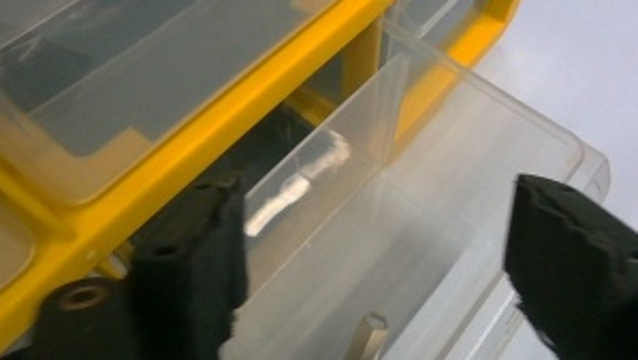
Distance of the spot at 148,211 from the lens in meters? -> ~0.118 m.
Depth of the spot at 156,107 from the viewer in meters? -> ~0.118 m.
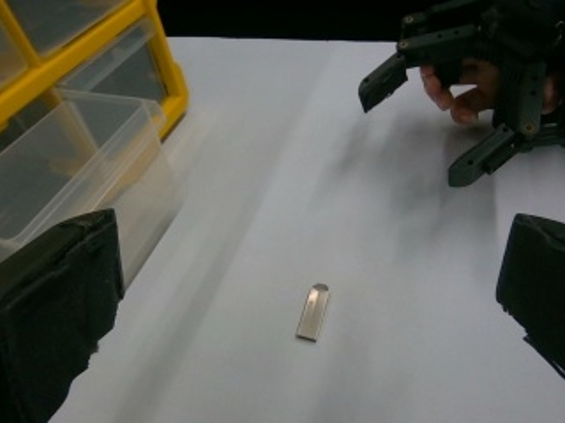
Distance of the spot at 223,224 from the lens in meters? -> ~0.298 m.
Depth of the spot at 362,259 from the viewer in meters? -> ~0.264 m.
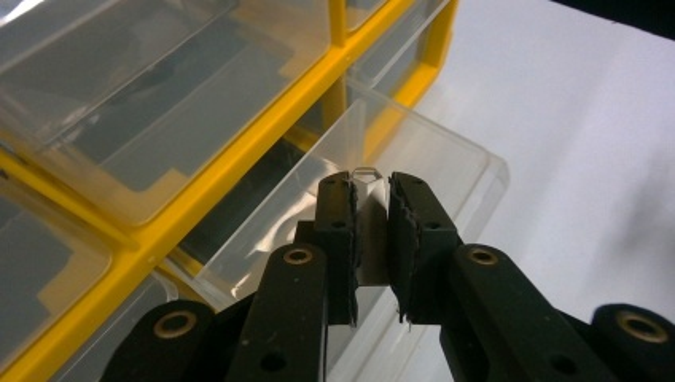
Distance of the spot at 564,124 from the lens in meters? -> ~0.284 m.
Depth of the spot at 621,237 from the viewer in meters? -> ~0.236 m.
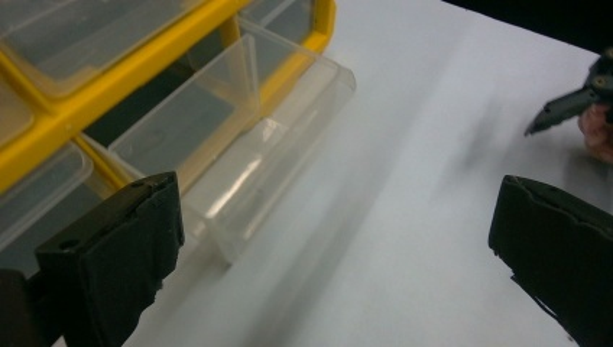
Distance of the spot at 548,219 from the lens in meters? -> ~0.070 m.
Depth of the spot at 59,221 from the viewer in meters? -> ~0.168 m.
